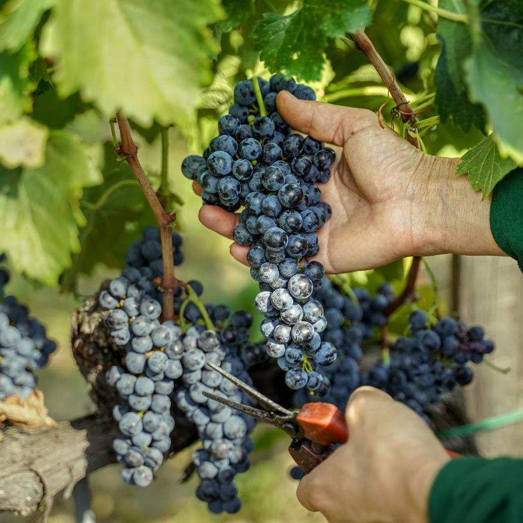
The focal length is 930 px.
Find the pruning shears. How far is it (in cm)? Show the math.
Position in the image: (296, 424)
Endpoints: (207, 364), (343, 443)
Apparent span = sqrt((343 - 207)^2 + (443 - 364)^2) = 157 px
Real span: about 8.7 cm
Distance = focal length * real span / apparent span = 930 * 8.7 / 157 = 51.5 cm
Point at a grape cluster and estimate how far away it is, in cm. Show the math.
Position in the image: (275, 219)
Endpoints: (247, 82), (310, 389)
Apparent span = sqrt((310 - 247)^2 + (389 - 82)^2) = 313 px
Real span: about 18.0 cm
Distance = focal length * real span / apparent span = 930 * 18.0 / 313 = 53.5 cm
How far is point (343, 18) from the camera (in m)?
0.490
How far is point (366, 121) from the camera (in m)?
0.580
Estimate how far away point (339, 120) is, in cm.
57.8
